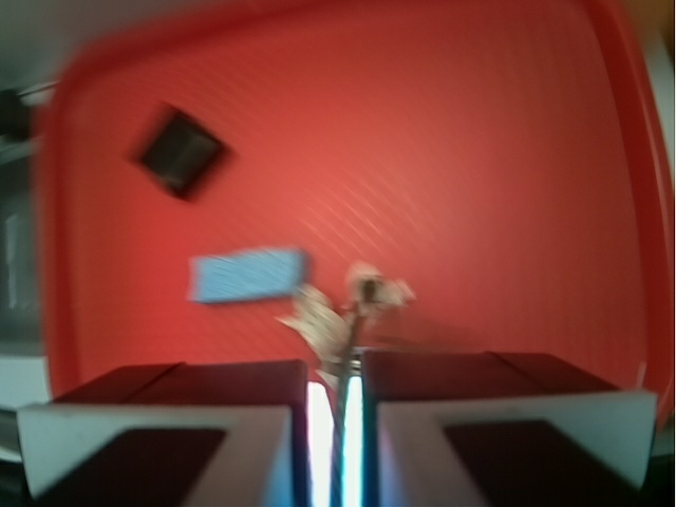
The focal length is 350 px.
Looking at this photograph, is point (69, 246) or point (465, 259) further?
point (69, 246)

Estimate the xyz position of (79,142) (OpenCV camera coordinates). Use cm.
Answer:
(-18.8, -9.1, 25.8)

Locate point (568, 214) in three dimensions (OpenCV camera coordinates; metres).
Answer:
(0.146, -0.026, 0.197)

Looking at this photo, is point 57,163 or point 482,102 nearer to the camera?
point 482,102

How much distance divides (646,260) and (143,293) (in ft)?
1.057

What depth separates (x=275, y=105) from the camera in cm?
23.0

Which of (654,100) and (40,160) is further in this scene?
(40,160)

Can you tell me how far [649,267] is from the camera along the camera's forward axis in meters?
0.186

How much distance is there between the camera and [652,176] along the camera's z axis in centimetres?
18.1

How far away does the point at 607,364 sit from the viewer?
7.46 inches

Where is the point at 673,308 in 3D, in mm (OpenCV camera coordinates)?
(198, 28, 173)

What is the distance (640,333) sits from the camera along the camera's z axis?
0.187m

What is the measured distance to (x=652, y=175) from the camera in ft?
0.595

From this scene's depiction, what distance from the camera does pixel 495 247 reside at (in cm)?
20.4

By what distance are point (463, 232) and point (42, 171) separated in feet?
1.003

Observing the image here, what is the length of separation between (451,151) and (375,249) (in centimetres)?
7.6

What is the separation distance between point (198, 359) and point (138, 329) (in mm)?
50

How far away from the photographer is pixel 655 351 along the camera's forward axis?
0.183m

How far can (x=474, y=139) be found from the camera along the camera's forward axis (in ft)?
0.681

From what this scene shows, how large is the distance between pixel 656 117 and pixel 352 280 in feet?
0.663

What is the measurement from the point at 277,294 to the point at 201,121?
0.433 feet
